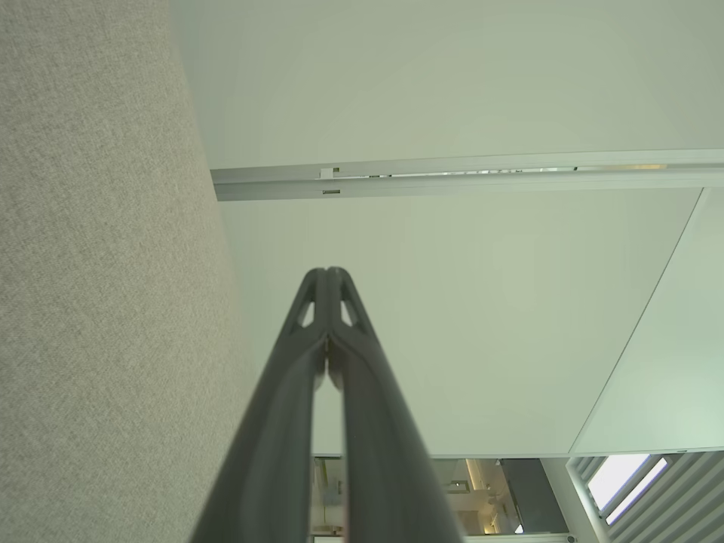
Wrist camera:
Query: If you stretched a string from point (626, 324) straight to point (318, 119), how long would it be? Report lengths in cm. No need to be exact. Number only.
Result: 81
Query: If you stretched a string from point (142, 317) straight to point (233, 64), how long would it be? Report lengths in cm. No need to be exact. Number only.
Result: 52
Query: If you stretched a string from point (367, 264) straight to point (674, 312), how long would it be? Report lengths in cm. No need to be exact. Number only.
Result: 69
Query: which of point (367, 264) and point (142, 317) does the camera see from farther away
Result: point (367, 264)
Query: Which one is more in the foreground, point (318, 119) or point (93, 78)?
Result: point (93, 78)
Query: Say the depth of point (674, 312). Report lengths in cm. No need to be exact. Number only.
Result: 88
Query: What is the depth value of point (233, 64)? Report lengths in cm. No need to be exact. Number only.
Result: 58
